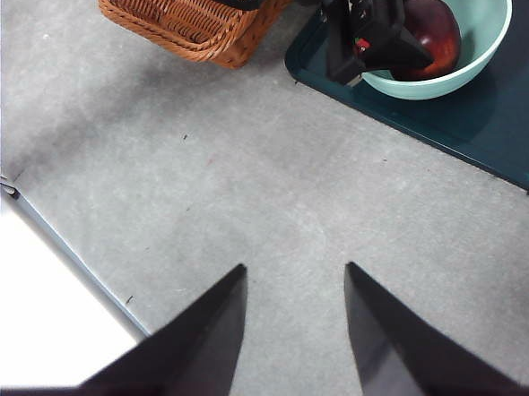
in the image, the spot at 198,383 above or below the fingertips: Below
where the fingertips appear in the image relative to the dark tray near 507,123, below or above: Below
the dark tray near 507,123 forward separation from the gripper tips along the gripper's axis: 0.195 m
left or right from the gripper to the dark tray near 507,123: Right
